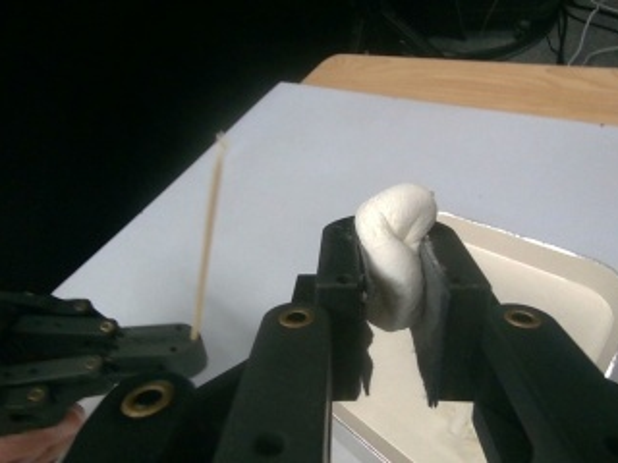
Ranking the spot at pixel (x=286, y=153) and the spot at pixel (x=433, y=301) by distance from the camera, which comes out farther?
the spot at pixel (x=286, y=153)
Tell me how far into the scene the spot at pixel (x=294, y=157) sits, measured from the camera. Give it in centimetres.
45 cm
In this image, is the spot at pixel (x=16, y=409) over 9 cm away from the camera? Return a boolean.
true
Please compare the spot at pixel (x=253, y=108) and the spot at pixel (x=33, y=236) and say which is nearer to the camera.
the spot at pixel (x=253, y=108)
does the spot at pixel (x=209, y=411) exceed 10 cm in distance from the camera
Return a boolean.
false
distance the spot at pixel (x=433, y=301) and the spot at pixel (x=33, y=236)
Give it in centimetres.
99 cm
